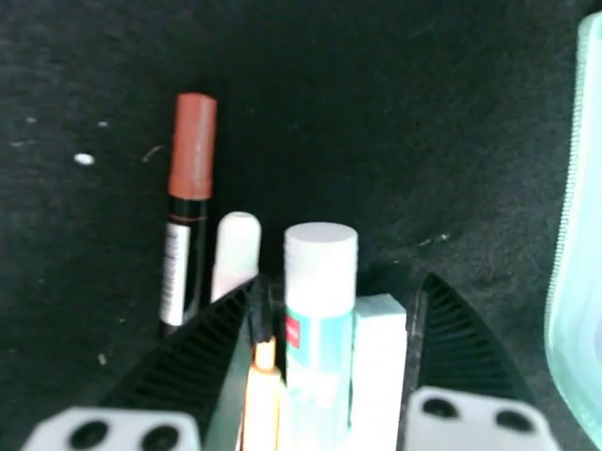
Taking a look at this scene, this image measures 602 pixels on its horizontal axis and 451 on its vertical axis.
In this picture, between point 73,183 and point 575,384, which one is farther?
point 575,384

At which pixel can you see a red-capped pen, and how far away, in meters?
(190, 188), 0.118 meters

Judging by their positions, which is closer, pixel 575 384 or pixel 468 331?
pixel 468 331

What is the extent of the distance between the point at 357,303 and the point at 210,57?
89mm

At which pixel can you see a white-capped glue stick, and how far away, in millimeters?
[320,283], 124 millimeters

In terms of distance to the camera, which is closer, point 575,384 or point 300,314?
point 300,314

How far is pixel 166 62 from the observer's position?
0.12 metres

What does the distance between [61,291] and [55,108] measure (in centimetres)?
5.1

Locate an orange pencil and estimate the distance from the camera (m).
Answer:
[264,396], 0.136 m

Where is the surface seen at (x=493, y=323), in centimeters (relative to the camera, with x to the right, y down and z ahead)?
(7.0, 3.8, 16.5)

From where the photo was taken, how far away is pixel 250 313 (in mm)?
122

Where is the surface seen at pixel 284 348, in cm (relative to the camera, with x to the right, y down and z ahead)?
(-0.9, 4.1, 14.1)

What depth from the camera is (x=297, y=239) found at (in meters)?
0.12

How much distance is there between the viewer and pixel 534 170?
6.01 inches

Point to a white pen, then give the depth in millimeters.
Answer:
(236,248), 129 millimeters

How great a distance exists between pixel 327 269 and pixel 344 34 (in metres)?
0.07

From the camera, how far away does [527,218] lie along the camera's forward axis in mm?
157

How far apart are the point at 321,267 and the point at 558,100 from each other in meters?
0.10

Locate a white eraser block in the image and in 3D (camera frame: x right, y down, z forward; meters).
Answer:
(378, 349), at (0.022, 0.041, 0.140)

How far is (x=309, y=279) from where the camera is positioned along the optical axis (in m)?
0.12

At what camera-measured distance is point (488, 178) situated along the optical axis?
0.15 m

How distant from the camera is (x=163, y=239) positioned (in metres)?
0.13
